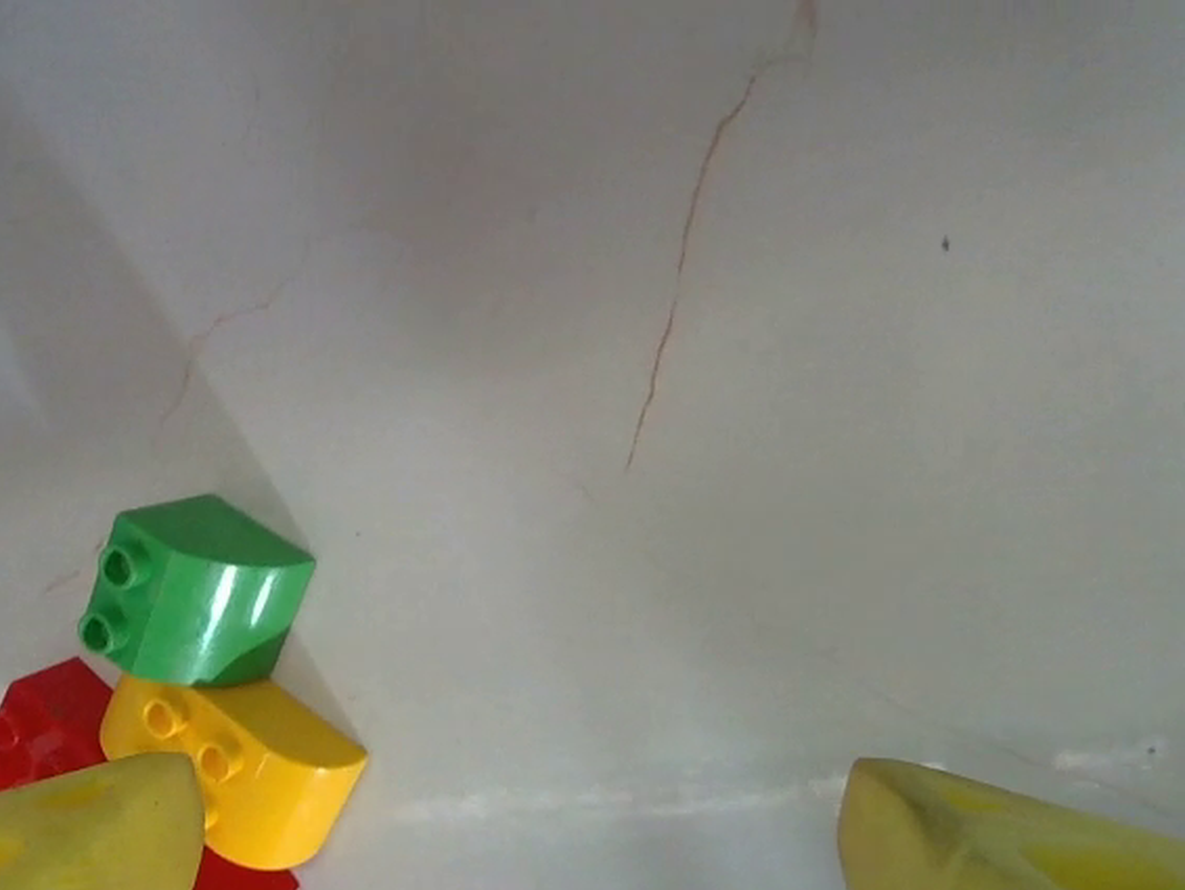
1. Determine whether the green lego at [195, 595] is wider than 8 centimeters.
no
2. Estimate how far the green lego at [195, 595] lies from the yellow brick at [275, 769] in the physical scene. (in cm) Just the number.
4.1
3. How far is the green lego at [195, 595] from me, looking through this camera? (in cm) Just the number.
17.0
